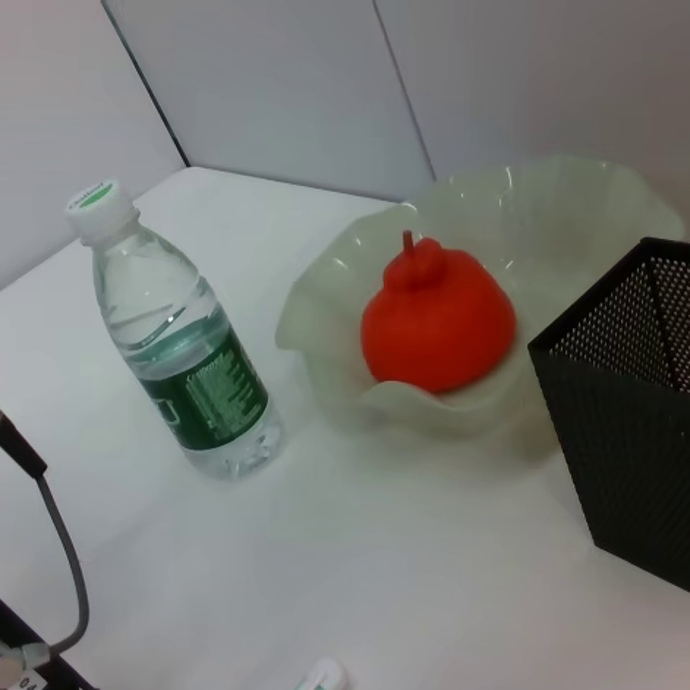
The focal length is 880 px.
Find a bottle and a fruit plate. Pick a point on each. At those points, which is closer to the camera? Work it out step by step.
Bottle: pixel (164, 315), depth ≈ 44.5 cm
Fruit plate: pixel (548, 226), depth ≈ 52.1 cm
Compare the depths: 44.5 < 52.1
Closer to the camera: bottle
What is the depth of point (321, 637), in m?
0.39
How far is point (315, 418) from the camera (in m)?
0.52
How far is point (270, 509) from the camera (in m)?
0.47
